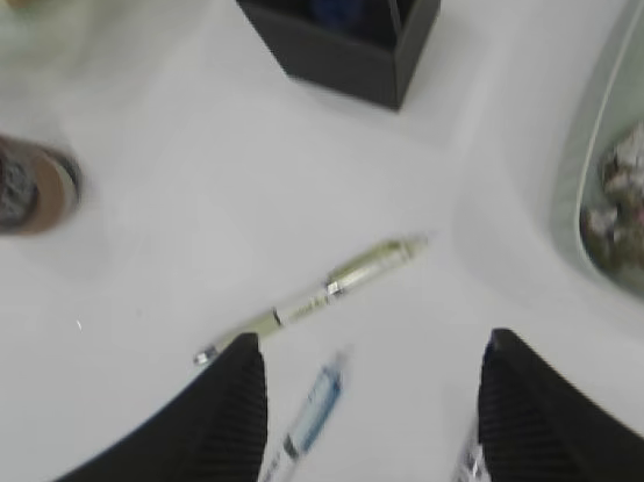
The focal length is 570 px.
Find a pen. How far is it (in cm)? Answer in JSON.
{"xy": [388, 254], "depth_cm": 32.1}
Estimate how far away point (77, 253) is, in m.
0.339
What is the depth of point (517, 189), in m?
0.325
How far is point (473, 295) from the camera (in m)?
0.323
